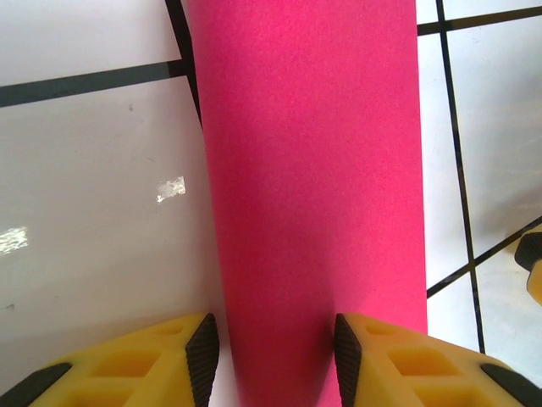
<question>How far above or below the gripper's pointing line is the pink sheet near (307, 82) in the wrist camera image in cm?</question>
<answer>On the wrist cam picture, the pink sheet is away from where the fingers aim, vertically, by 6 centimetres up.</answer>
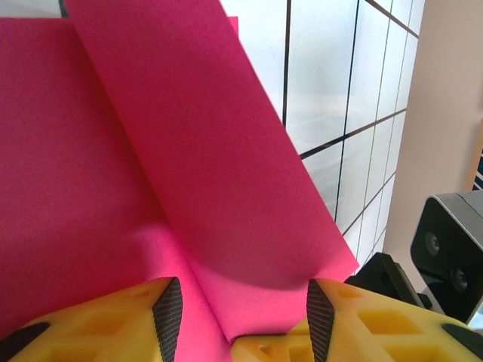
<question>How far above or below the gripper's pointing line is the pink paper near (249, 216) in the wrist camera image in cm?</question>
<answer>On the wrist cam picture, the pink paper near (249, 216) is away from where the fingers aim, vertically, by 2 centimetres up.</answer>
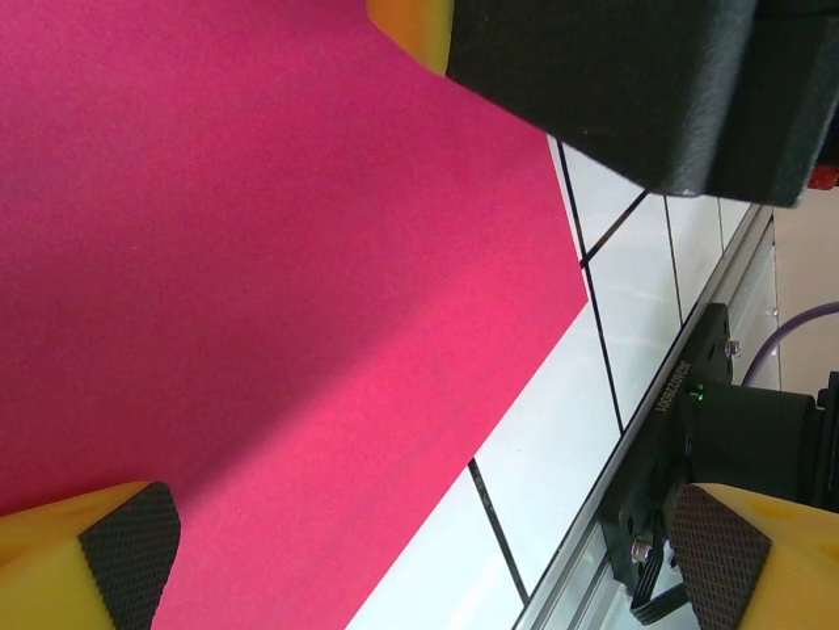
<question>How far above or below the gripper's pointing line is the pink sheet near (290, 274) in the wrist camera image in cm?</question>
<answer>On the wrist cam picture, the pink sheet is away from where the fingers aim, vertically, by 3 centimetres up.</answer>
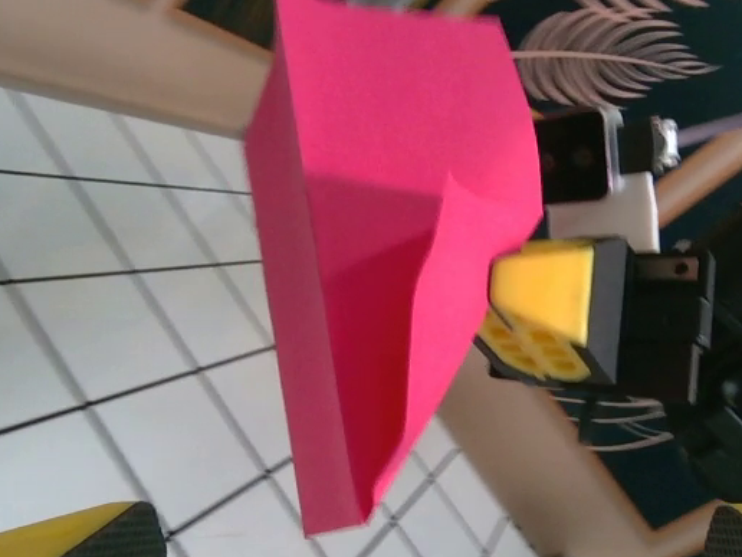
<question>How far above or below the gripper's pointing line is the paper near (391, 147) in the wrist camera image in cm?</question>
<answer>On the wrist cam picture, the paper is away from where the fingers aim, vertically, by 4 centimetres up.</answer>
